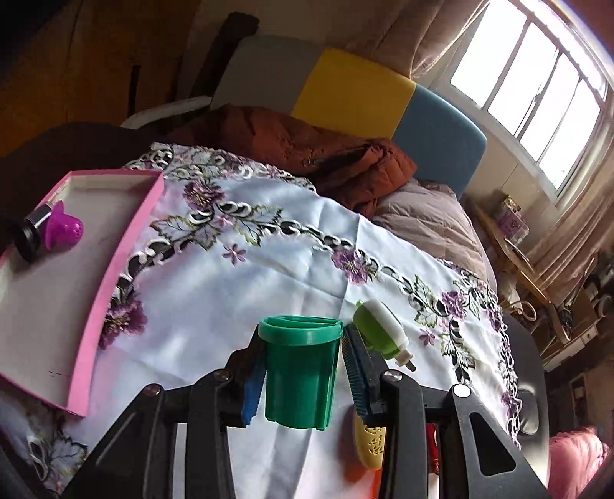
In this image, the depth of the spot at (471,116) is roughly 77.2 cm.
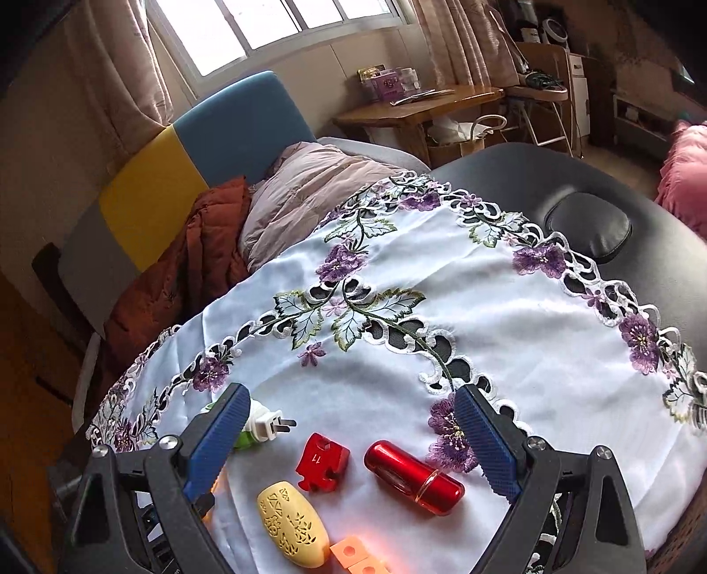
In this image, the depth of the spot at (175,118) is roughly 66.6 cm.
